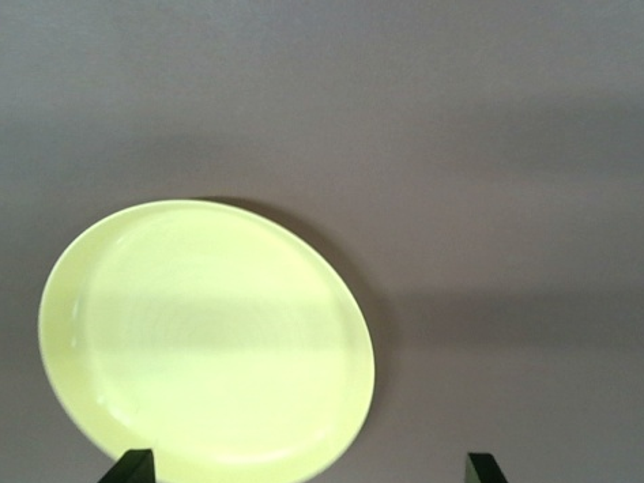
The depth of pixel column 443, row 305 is 276 millimeters.
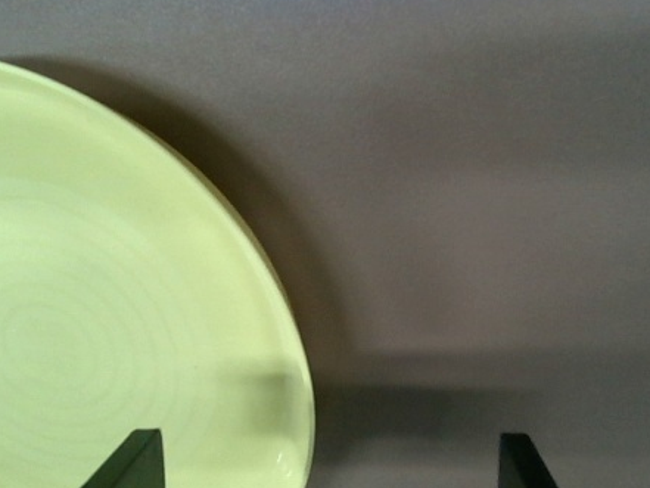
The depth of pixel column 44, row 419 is 195 millimeters.
